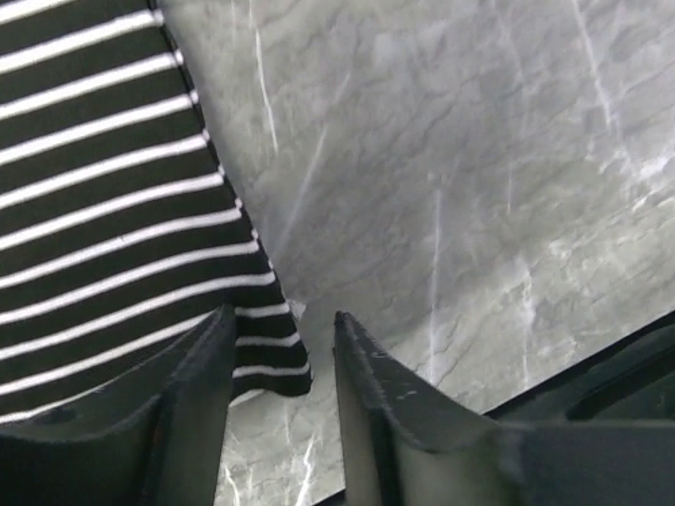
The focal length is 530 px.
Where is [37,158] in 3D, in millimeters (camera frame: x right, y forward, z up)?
(-77, 131, 24)

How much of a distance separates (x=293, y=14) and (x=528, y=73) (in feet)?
0.237

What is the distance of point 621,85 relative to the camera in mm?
169

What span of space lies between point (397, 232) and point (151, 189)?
74 millimetres

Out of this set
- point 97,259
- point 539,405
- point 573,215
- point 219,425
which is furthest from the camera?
point 539,405

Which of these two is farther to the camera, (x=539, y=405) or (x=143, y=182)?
(x=539, y=405)

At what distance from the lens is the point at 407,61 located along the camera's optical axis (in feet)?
0.491

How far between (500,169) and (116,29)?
116mm

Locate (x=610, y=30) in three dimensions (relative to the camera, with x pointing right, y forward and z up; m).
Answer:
(0.082, 0.163, 0.067)

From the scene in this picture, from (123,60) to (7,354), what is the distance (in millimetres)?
88

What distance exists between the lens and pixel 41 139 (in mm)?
130

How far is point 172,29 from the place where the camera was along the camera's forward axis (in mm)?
131

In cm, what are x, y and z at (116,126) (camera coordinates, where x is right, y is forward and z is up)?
(-5.7, 13.3, 3.3)

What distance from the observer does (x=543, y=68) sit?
0.161 meters

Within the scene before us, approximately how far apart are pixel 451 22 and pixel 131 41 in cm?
8.6

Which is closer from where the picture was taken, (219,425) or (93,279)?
(219,425)

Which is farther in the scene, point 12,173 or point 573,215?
point 573,215

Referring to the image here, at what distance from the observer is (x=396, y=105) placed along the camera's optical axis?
0.501 feet

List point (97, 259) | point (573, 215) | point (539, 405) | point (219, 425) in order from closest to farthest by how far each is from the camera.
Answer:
point (219, 425) → point (97, 259) → point (573, 215) → point (539, 405)

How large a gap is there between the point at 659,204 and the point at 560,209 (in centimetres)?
3.9

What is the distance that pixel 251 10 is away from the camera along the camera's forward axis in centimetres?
13.5

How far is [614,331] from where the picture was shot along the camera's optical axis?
199 millimetres

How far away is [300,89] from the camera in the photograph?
5.68 inches
